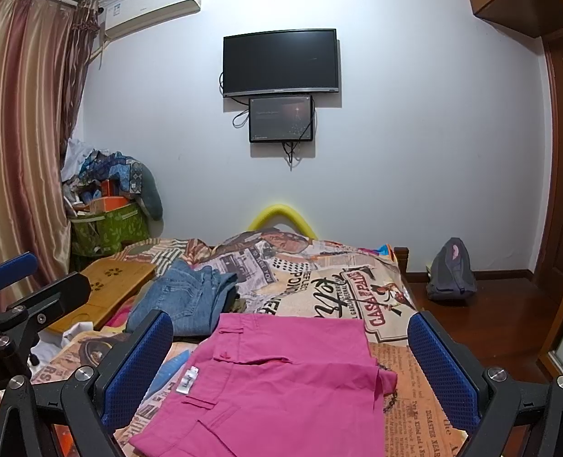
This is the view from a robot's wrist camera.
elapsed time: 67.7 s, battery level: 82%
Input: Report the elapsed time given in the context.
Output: The elapsed time is 67.7 s.
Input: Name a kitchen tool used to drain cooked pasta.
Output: A colander
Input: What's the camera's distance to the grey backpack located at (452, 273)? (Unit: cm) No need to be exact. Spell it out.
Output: One hundred fifty-three centimetres.
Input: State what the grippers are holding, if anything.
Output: Nothing; they are empty
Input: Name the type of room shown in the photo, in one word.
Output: Bedroom
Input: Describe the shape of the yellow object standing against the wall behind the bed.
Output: A curved arch
